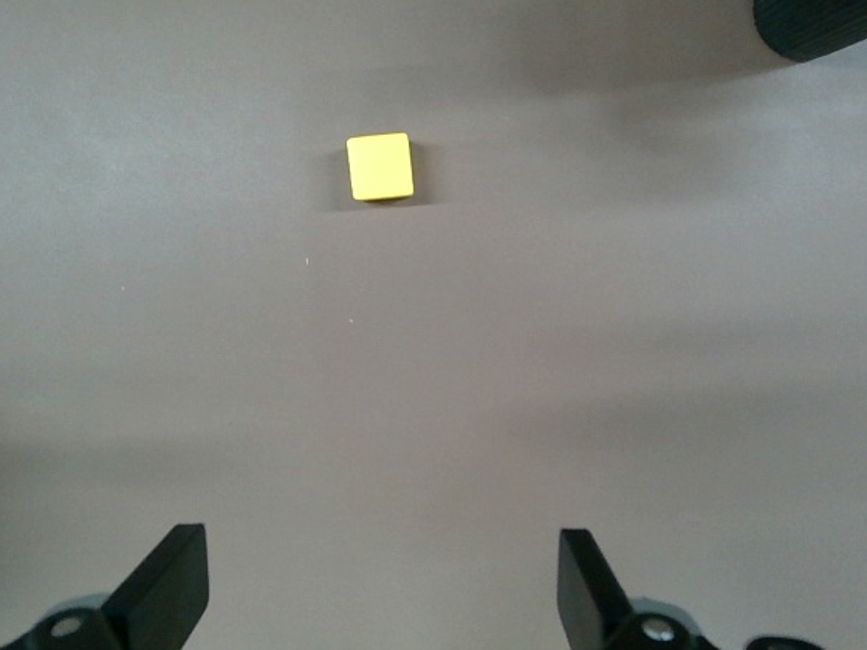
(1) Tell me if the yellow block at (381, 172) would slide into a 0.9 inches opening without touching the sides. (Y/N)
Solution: N
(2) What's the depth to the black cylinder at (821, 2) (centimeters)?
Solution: 42.3 centimeters
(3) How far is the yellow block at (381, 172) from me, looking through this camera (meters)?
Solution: 0.488 meters
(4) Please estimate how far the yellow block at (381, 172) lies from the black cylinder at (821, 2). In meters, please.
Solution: 0.342 meters
